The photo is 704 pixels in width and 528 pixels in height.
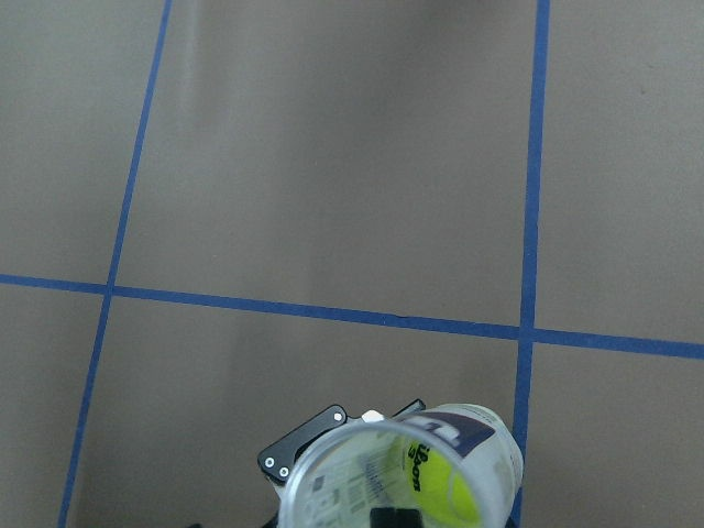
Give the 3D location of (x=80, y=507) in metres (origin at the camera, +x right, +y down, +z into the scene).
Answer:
(-0.256, 0.232, 0.477)

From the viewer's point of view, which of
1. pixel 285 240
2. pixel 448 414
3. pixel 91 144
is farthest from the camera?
pixel 91 144

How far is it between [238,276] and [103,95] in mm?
289

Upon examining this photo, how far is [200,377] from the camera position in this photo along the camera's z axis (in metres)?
0.459

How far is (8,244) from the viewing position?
579mm

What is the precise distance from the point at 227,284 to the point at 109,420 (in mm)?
176

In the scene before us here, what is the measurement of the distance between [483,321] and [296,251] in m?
0.172

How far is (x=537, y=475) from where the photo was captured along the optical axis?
350 millimetres

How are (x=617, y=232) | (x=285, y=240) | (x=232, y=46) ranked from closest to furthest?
(x=617, y=232) < (x=285, y=240) < (x=232, y=46)

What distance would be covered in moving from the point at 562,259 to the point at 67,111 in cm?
55.8

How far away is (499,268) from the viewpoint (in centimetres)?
38.6

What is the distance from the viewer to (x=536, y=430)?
356 mm

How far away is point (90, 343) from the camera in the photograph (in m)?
0.510

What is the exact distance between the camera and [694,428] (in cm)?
32.5

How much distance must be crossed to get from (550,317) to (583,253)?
52 mm

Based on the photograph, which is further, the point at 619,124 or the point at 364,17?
the point at 364,17

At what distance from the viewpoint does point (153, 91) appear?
0.547 m

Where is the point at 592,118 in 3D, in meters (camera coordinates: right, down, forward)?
(0.182, -0.109, 0.384)

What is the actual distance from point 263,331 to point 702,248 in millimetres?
339

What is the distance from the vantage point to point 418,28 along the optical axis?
450 mm

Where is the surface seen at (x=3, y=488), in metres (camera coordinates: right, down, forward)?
(-0.355, 0.231, 0.513)

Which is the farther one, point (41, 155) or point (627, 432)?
point (41, 155)

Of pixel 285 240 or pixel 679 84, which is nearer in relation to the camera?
pixel 679 84
